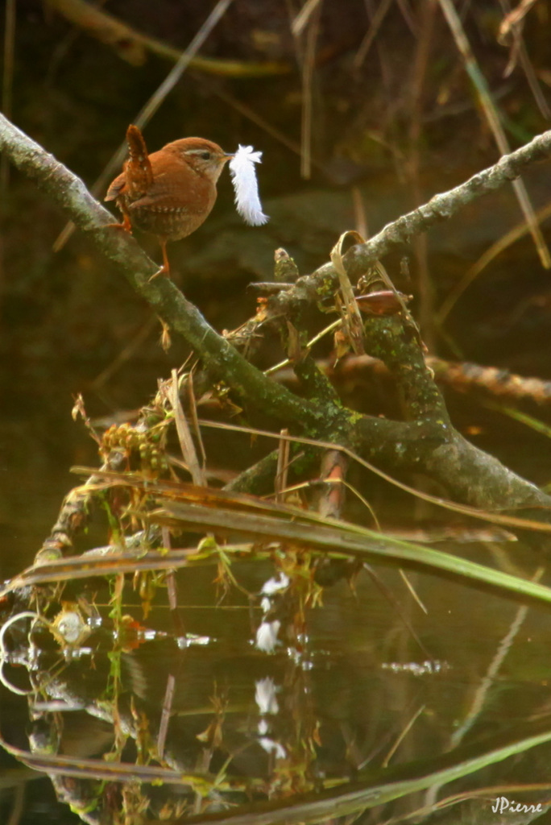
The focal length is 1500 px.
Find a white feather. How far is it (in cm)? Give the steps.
Position in the image: (246, 185)
Edge pixels: (242, 146), (252, 225)
Span in pixels = sqrt((252 - 242)^2 + (225 - 146)^2) = 80 px
True span ≈ 4.0 cm
Depth = focal length * true span / span in pixels = 1500 * 4.0 / 80 = 75.0 cm
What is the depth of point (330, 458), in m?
0.718
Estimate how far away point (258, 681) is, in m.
0.661
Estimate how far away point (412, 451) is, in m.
0.750
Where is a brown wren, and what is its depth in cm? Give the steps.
Position in the image: (167, 188)
Edge pixels: (130, 231), (205, 140)
Span in pixels = sqrt((205 - 130)^2 + (231 - 140)^2) = 118 px
True span ≈ 5.9 cm
Depth = focal length * true span / span in pixels = 1500 * 5.9 / 118 = 75.0 cm
